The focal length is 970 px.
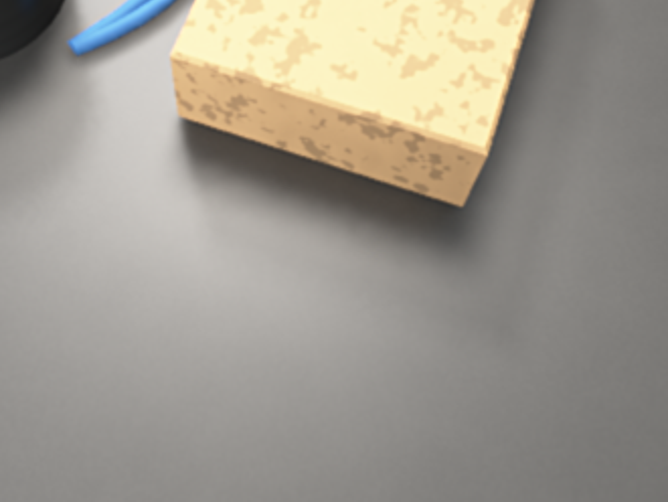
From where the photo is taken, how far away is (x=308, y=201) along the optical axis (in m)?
0.17

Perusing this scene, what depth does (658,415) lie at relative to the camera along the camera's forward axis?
0.543 feet

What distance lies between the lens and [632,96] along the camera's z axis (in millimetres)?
189

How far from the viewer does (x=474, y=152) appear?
15.8 centimetres

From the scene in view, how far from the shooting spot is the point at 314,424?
0.16 meters

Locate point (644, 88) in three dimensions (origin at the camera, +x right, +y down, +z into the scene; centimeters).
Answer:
(5.8, -3.1, 18.9)

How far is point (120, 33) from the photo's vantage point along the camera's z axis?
0.18 m

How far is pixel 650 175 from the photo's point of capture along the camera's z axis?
0.18 meters

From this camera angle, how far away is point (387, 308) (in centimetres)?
16.9

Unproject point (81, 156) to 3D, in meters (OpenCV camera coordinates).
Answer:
(-0.046, -0.017, 0.175)

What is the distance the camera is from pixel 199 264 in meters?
0.17

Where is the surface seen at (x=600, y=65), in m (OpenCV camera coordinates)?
(0.051, -0.036, 0.191)
